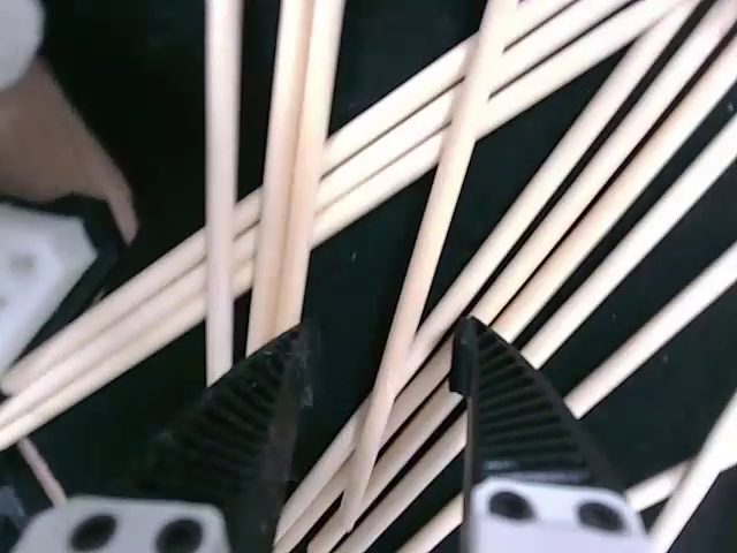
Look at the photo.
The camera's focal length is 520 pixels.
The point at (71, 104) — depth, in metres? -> 0.114
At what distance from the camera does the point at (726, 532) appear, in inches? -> 5.8
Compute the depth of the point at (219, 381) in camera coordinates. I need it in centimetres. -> 10.5
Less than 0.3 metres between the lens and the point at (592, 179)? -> Yes
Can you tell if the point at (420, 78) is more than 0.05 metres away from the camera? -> Yes
